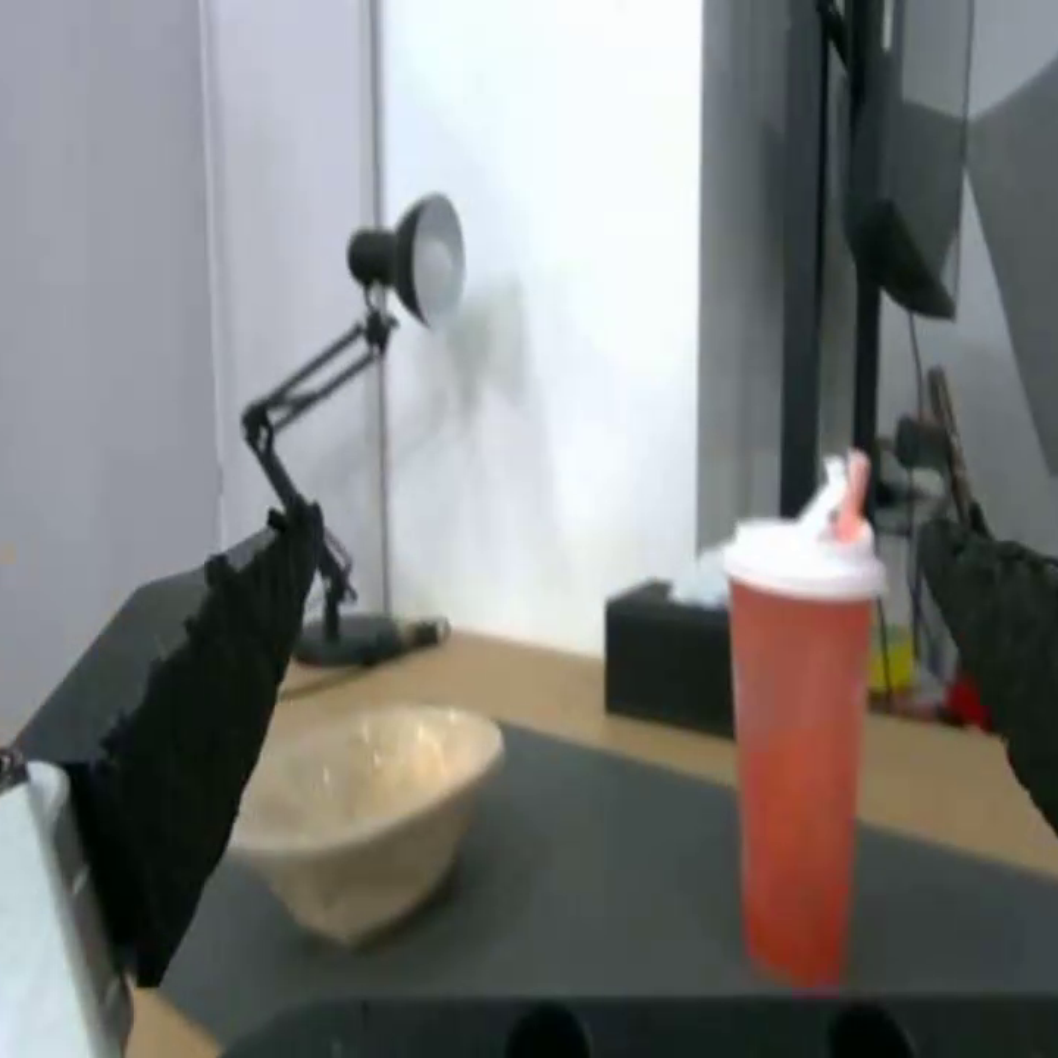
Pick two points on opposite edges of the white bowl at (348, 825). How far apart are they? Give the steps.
Real size ≈ 16.3 cm
Endpoints: (302, 925), (405, 706)
Size in pixels = √((405 − 302)² + (925 − 706)²) = 242 px
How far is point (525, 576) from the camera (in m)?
1.021
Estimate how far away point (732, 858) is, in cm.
52.2
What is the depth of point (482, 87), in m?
1.001
